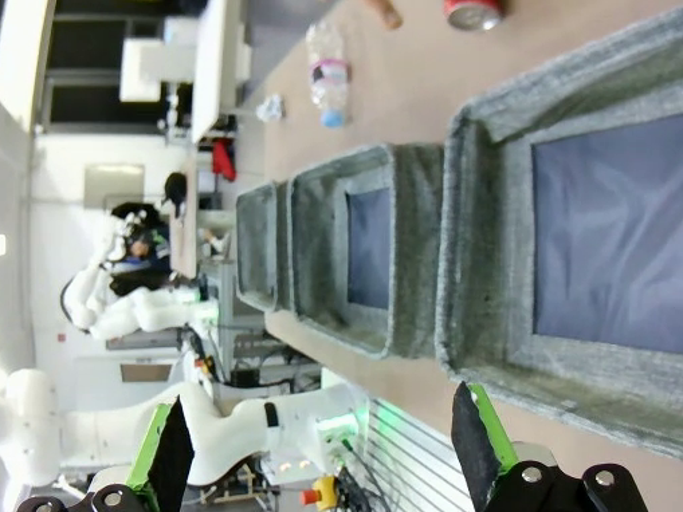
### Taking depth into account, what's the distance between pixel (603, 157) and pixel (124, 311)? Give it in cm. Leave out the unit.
221.8

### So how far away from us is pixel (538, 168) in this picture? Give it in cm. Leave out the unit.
38.0

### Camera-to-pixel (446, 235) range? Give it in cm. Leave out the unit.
39.2

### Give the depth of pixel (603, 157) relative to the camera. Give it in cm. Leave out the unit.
31.9

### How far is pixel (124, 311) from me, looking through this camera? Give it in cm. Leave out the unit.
214.6

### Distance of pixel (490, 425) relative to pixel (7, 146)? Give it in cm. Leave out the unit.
519.8

